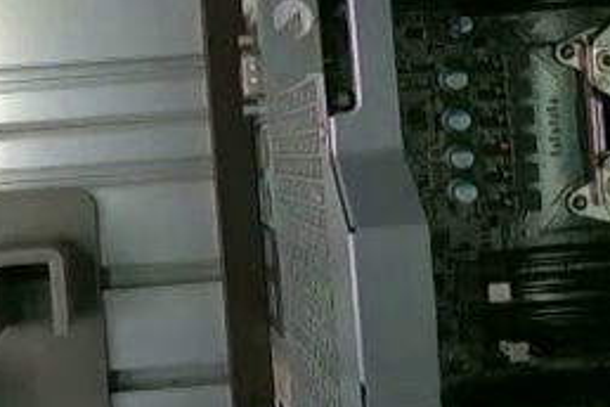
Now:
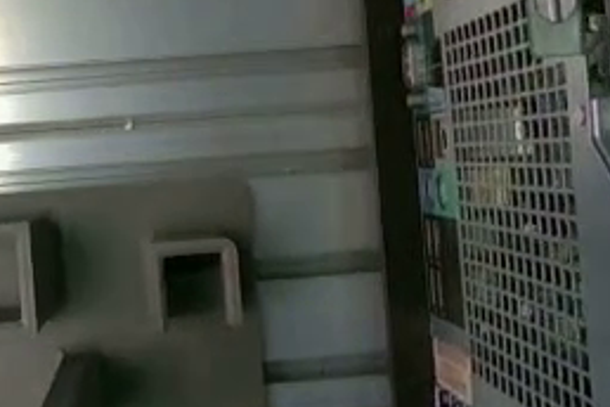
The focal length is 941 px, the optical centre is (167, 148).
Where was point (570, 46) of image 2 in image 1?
[313, 63]
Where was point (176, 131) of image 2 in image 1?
[23, 141]
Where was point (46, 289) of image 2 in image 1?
out of view
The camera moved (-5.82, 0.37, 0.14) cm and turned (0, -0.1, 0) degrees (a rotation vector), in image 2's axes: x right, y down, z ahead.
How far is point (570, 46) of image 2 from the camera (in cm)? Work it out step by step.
Same point in image 1: (313, 63)
Lens distortion: small
Without the rotation = (313, 63) rotated by (0, 0.1, 0) degrees = (315, 63)
Parallax in x = 315 − 570 = -255 px
Pixels from centre = 315 − 167 = 148 px
Depth = (focal length × move right − pixels from centre × move ahead) ÷ parallax = (941 × (-5.82) − 148 × 0.14) ÷ (-255) = (-5476.62 − 20.72) ÷ (-255) = -5497.34 ÷ (-255) = 21.6 cm
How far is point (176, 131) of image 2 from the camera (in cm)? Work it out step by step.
Same point in image 1: (23, 141)
Lens distortion: small
Without the rotation = (23, 141) rotated by (0, 0.1, 0) degrees = (25, 141)
Parallax in x = 25 − 176 = -151 px
Pixels from centre = 25 − 167 = -142 px
Depth = (focal length × move right − pixels from centre × move ahead) ÷ parallax = (941 × (-5.82) − (-142) × 0.14) ÷ (-151) = (-5476.62 − (-19.88)) ÷ (-151) = -5456.74 ÷ (-151) = 36.1 cm
